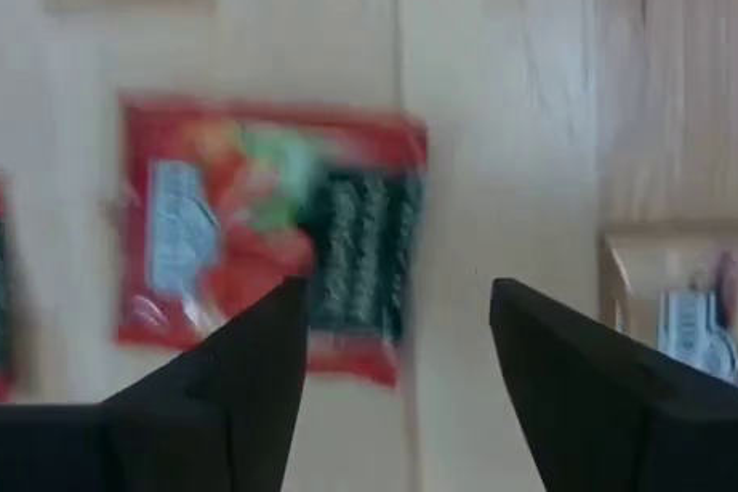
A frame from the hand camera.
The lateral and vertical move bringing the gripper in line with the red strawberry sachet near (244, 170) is 0.036 m left and 0.020 m up.
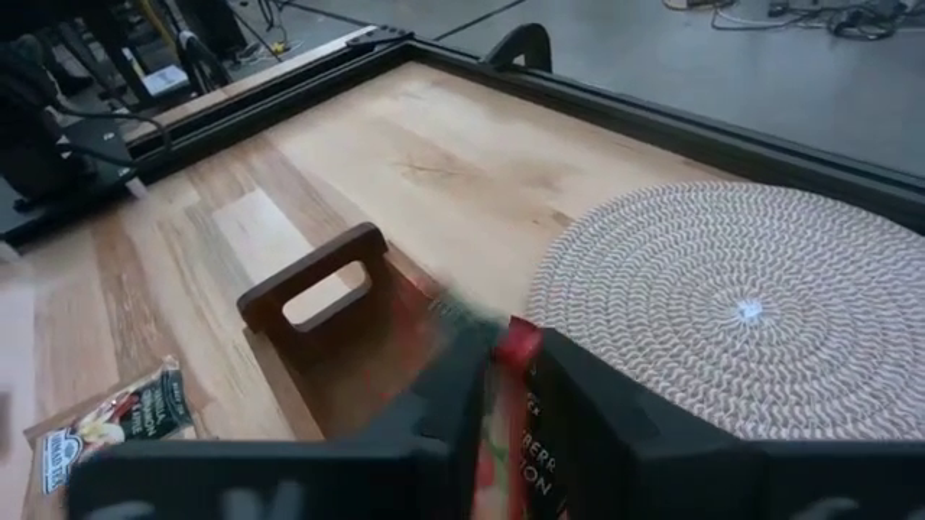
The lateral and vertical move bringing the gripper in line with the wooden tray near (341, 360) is 0.071 m left and 0.070 m down.
